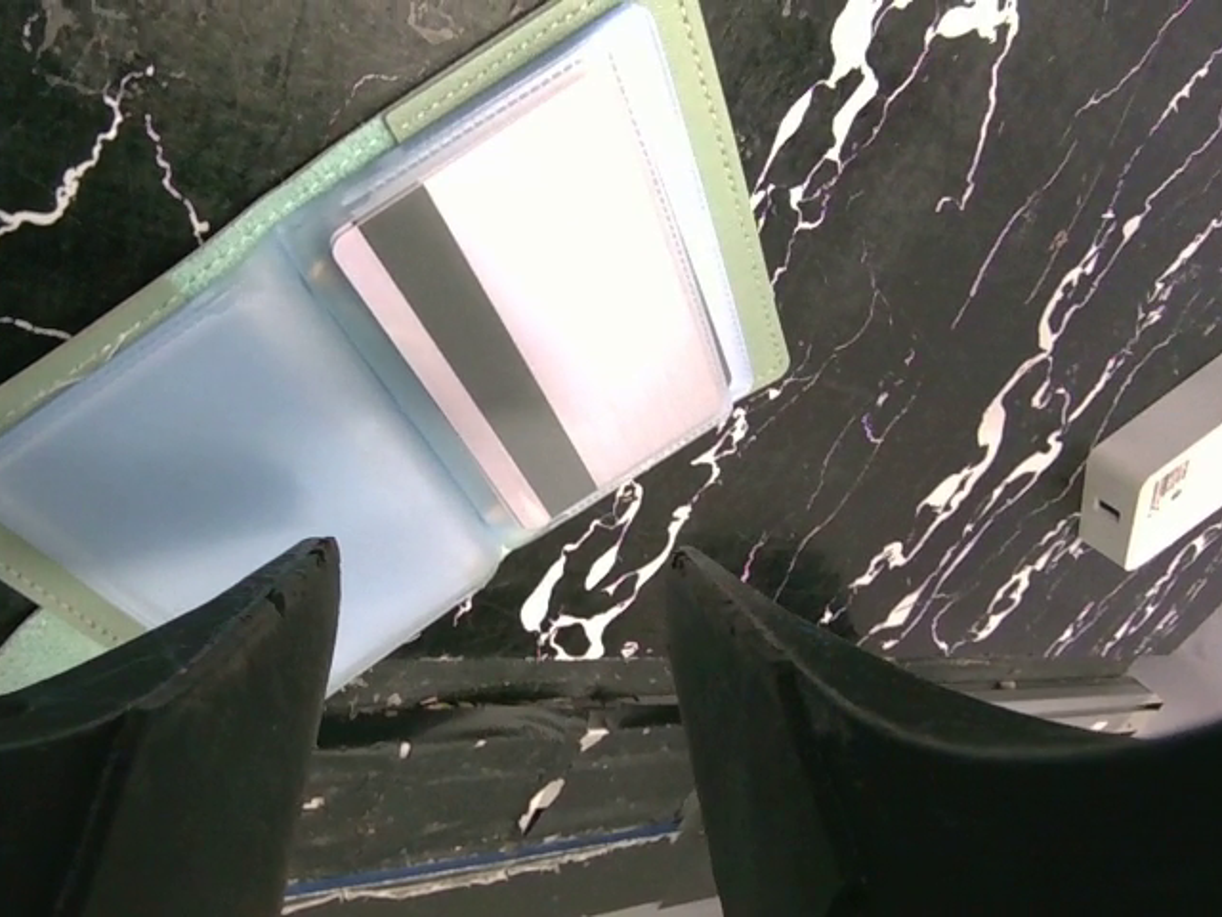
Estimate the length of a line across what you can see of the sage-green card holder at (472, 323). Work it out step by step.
Real size: about 15.9 cm
Edges: (53, 613), (732, 141)
Apparent size = sqrt((732 - 53)^2 + (613 - 141)^2) = 827 px
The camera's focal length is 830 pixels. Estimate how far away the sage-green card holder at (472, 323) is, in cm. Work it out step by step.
Depth = focal length * real size / apparent size = 830 * 15.9 / 827 = 16.0 cm
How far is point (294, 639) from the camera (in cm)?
12.3
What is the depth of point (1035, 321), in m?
0.25
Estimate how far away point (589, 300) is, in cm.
16.3
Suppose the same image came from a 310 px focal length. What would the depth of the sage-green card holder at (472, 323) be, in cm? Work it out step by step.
Depth = focal length * real size / apparent size = 310 * 15.9 / 827 = 6.0 cm
